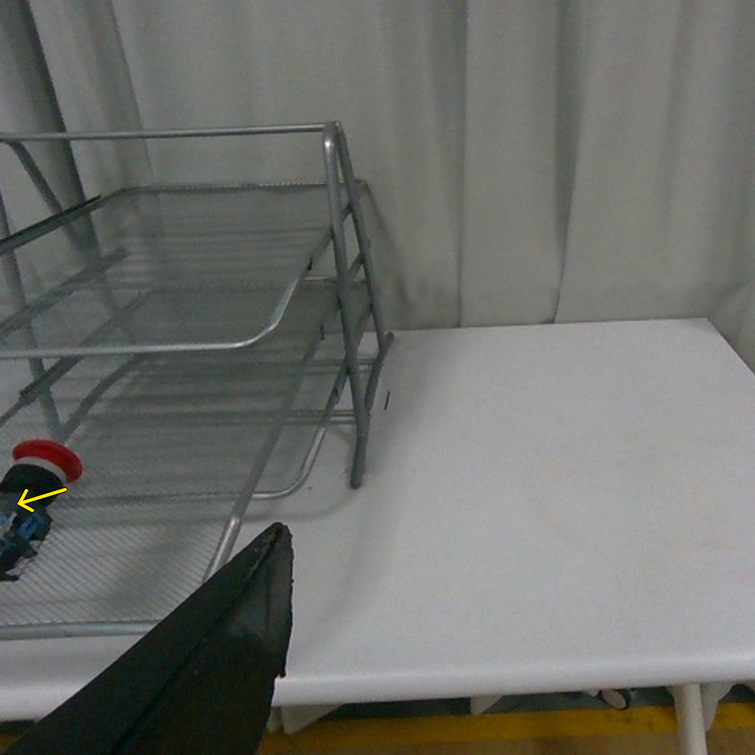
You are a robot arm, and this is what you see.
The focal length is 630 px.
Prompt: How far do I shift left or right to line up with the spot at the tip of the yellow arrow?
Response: Close to 0.296 metres left.

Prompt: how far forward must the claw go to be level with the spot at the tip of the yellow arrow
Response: 0.225 metres along the approach axis.

